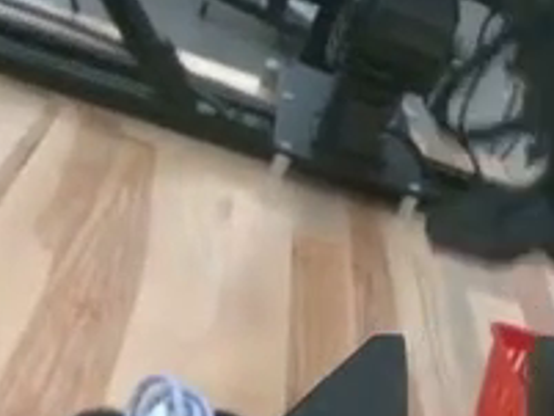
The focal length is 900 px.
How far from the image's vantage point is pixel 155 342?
0.477 meters

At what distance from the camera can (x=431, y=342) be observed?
56.2 cm

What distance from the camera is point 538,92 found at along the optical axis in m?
0.376

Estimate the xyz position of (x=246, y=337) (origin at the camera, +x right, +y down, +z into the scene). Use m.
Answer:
(-0.015, 0.072, 0.504)

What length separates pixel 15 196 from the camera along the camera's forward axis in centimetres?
55.5

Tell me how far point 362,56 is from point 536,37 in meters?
0.320

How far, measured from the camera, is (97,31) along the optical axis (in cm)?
77.7

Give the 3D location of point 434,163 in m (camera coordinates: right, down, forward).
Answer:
(0.137, -0.038, 0.760)

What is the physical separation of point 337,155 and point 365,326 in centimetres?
19.2

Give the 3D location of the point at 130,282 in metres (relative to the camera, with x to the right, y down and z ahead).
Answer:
(-0.080, 0.042, 0.517)

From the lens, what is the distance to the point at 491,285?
0.657 m

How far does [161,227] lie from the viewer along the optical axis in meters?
0.577

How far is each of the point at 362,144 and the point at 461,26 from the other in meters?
0.123

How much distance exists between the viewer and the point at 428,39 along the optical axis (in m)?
0.652

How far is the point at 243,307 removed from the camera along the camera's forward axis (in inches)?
20.87

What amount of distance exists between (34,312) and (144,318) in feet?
0.186
